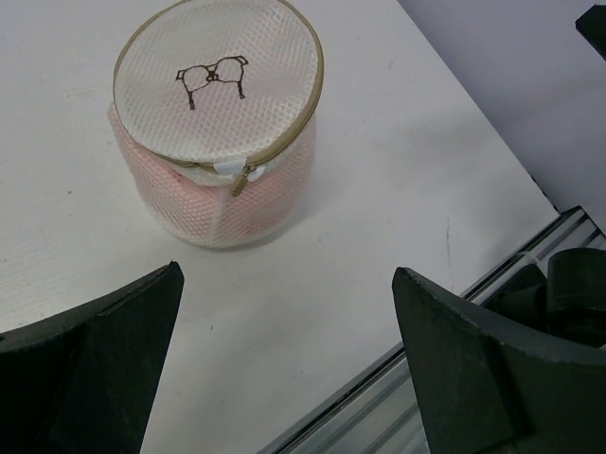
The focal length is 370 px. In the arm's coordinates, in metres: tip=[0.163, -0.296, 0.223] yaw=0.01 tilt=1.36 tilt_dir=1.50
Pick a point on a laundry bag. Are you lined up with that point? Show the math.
Laundry bag: pixel (220, 78)
Spot straight below the gripper: (205, 348)
Offset right in the image ≈ -0.033 m (measured in the arm's xy plane; from this camera angle, the point appears right of the landing spot)
Offset up in the image ≈ 0.175 m
Image right, in the arm's axes = (cos(yaw), sin(yaw)) = (cos(0.01), sin(0.01)) = (1.000, 0.010)
Image up, in the arm's axes = (-sin(yaw), cos(yaw)) = (-0.010, 1.000)
Move = offset right × image right + offset up × image up = -0.033 × (1.000, 0.010) + 0.175 × (-0.010, 1.000) = (-0.035, 0.175) m
Goal = tip + move = (0.163, -0.296) + (-0.035, 0.175) = (0.128, -0.121) m
Distance to move = √((-0.035)² + 0.175²) = 0.178 m
Lined up (within 0.02 m)? 0.178 ≥ 0.02, so no
